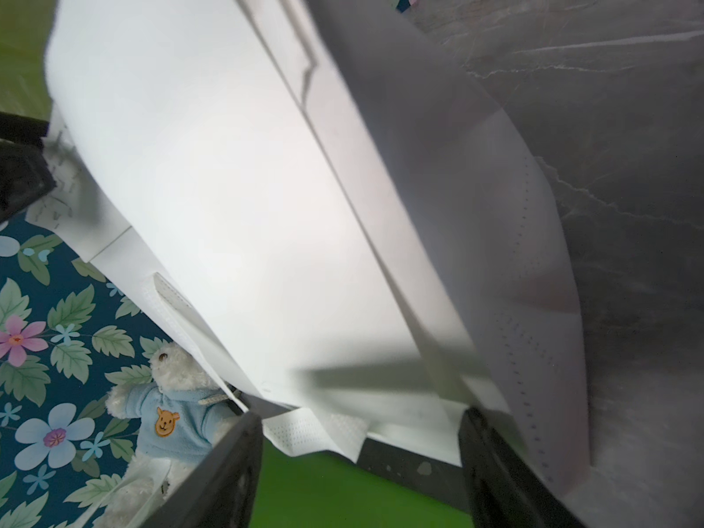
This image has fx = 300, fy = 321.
lens-to-pixel [541, 22] distance	257 mm.
estimated 3D distance, pixel [73, 169] to pixel [568, 196]	278 mm.
relative depth pixel [93, 469] wrt pixel [675, 276]	342 mm.
distance camera to pixel [318, 194]	67 mm.
